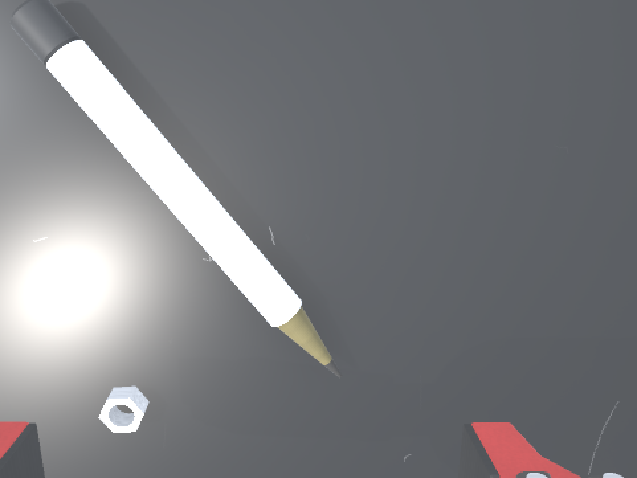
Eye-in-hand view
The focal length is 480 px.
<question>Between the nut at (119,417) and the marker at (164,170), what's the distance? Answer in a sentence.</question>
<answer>The nut at (119,417) and the marker at (164,170) are 8.9 centimetres apart.</answer>
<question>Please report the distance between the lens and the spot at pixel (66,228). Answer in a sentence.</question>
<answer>The range from the camera to the spot at pixel (66,228) is 14.1 centimetres.</answer>
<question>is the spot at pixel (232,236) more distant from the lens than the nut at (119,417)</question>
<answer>no</answer>
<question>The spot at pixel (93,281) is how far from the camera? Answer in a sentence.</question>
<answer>The z-distance from the camera to the spot at pixel (93,281) is 14.7 centimetres.</answer>
